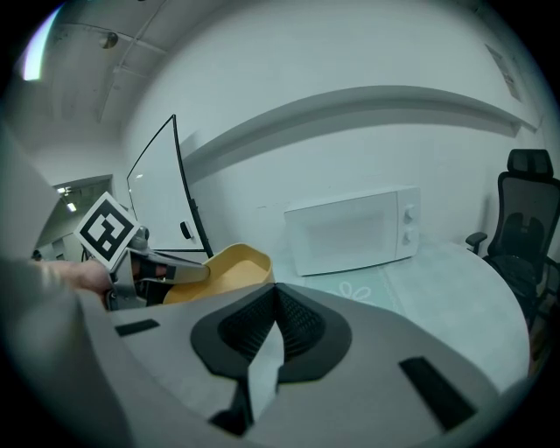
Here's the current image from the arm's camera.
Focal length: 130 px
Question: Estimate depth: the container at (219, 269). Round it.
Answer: about 22 cm

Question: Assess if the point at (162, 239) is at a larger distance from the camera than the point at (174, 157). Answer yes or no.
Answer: yes

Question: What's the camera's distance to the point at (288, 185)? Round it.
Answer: about 78 cm

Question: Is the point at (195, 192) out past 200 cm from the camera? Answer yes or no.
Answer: no

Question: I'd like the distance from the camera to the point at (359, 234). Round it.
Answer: about 37 cm

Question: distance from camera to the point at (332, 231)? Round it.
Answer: about 38 cm

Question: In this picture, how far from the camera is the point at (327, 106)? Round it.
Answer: about 56 cm

